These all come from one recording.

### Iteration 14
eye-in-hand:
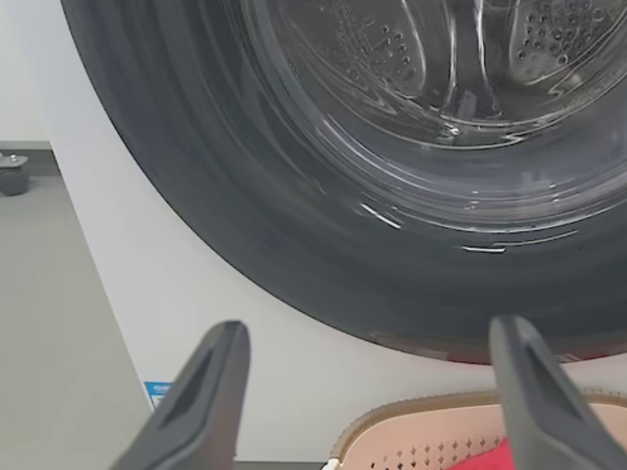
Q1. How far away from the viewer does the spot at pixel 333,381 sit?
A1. 54.4 centimeters.


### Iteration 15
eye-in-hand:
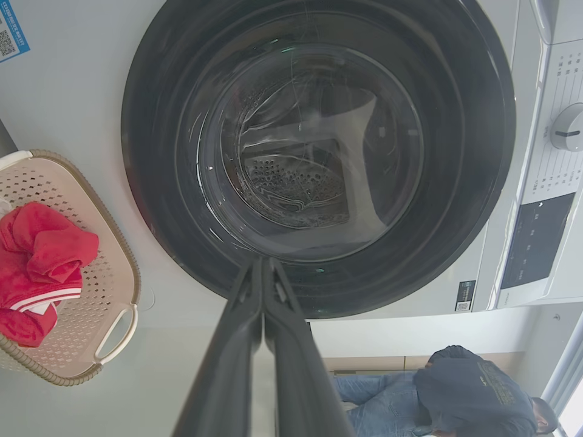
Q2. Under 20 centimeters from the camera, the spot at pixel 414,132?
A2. No.


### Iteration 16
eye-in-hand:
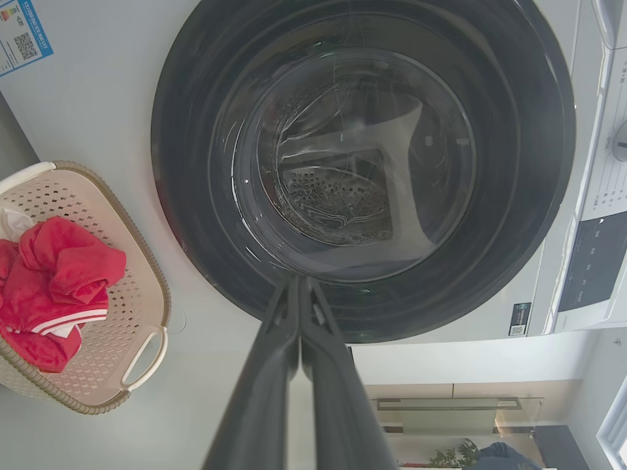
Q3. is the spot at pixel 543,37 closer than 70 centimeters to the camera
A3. Yes.

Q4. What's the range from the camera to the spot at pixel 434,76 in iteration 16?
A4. 36.9 centimeters.

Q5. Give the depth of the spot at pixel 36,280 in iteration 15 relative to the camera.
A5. 29.5 centimeters.

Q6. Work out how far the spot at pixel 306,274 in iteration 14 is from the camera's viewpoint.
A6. 45.6 centimeters.

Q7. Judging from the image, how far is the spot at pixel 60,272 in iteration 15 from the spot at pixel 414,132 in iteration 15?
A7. 46.5 centimeters.

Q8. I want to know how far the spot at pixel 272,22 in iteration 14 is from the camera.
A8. 40.7 centimeters.

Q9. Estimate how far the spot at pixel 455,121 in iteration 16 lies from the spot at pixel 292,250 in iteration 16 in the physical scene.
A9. 27.3 centimeters.

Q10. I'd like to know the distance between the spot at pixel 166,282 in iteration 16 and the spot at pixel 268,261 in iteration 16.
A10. 17.9 centimeters.

